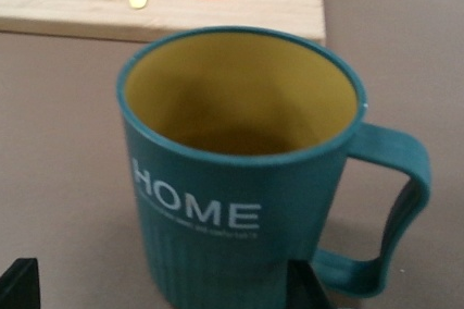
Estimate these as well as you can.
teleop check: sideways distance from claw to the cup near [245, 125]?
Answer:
right: 35 mm
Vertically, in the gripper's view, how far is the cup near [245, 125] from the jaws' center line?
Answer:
up: 59 mm
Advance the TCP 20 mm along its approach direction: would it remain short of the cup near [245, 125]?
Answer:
yes
